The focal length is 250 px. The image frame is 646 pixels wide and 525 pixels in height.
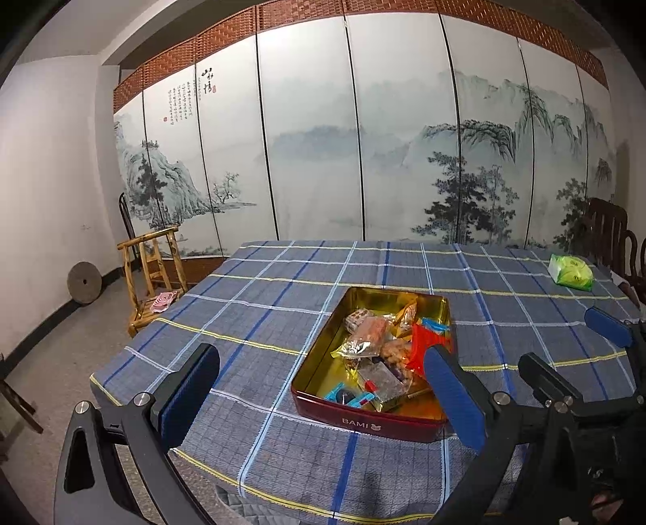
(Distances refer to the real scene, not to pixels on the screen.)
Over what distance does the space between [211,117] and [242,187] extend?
20.41 inches

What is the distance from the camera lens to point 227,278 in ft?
2.046

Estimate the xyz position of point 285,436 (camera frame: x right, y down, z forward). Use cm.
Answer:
(-4.1, 18.4, 23.8)

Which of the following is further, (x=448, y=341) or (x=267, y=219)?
(x=267, y=219)

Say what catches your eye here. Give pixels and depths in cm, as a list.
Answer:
- red tin [365, 421]: 22.2 cm

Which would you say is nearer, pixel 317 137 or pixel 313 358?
pixel 313 358

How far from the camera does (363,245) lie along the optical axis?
74.2cm

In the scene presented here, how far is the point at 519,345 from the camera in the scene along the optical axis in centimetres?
30.3

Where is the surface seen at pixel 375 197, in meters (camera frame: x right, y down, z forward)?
(0.271, -0.386, 1.184)

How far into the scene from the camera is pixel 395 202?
3.822ft

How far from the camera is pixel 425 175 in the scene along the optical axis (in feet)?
3.461

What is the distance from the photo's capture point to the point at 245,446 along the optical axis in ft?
0.739

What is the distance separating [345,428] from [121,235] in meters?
3.280

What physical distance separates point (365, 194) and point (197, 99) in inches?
48.56

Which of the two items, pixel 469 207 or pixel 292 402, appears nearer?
pixel 292 402

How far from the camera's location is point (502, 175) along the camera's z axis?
94.3 cm

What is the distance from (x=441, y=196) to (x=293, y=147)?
2.581 feet

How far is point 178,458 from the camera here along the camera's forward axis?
0.197m
